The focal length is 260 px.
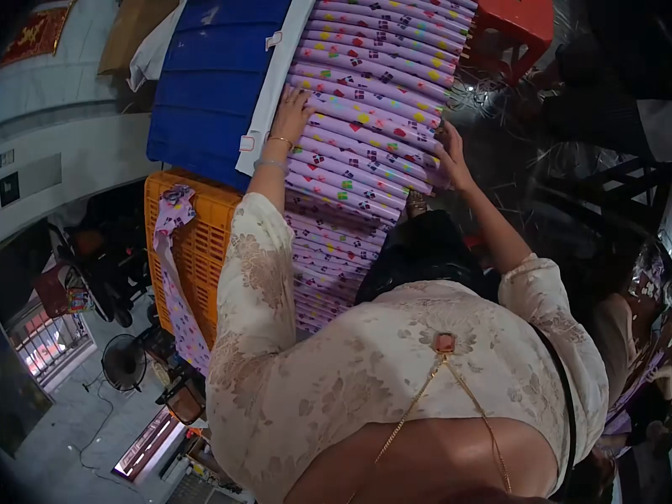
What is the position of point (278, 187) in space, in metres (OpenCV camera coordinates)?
(-0.094, -0.106, 0.408)

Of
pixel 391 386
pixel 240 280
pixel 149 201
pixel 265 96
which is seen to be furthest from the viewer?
pixel 149 201

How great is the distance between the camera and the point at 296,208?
0.911 meters

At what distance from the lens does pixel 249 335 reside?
22.8 cm

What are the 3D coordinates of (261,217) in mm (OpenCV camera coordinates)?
(-101, -47, 339)

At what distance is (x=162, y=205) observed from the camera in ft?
1.786

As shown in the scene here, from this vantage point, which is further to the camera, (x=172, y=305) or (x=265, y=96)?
(x=172, y=305)

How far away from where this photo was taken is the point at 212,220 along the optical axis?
0.586m

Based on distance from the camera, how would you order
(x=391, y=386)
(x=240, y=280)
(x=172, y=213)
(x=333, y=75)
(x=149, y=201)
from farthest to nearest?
1. (x=149, y=201)
2. (x=172, y=213)
3. (x=333, y=75)
4. (x=240, y=280)
5. (x=391, y=386)

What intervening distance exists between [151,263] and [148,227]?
143mm

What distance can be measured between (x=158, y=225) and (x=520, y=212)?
1489 millimetres

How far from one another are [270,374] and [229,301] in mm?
99

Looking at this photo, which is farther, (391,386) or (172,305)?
(172,305)

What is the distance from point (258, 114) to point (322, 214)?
491mm

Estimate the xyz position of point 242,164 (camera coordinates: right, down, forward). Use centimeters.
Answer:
(-19.0, -17.7, 47.8)

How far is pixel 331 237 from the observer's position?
35.75 inches

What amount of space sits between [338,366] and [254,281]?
133mm

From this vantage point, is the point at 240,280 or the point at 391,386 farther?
the point at 240,280

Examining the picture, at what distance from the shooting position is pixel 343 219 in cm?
88.7

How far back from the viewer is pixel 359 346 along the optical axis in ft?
0.719

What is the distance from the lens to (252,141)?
1.535 feet

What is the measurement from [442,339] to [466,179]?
33.7 centimetres

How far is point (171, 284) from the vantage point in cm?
63.6
